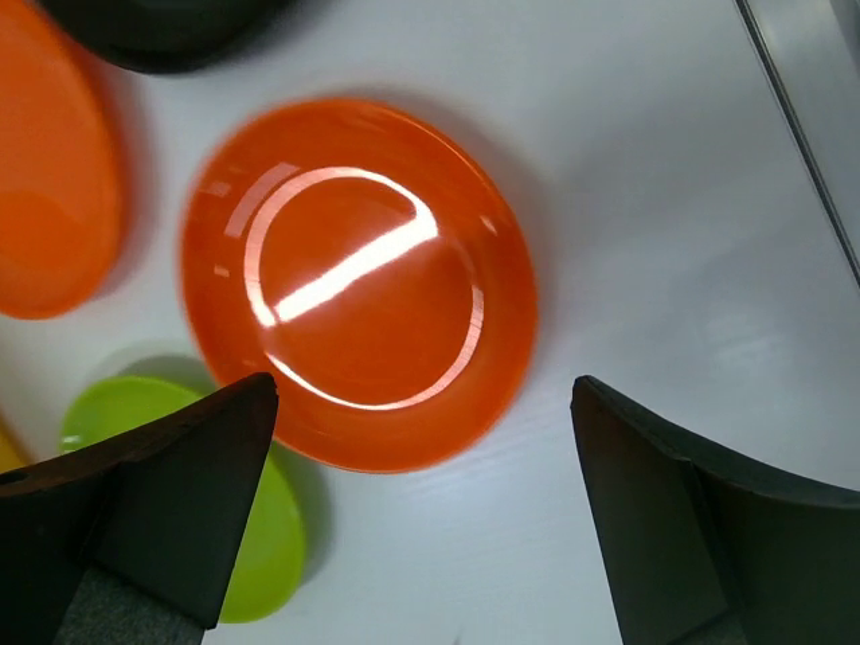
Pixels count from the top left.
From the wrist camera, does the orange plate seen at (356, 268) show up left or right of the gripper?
left

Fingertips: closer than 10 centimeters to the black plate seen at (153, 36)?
nope

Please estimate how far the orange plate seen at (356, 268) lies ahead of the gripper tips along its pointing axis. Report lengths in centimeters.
7.3 centimeters

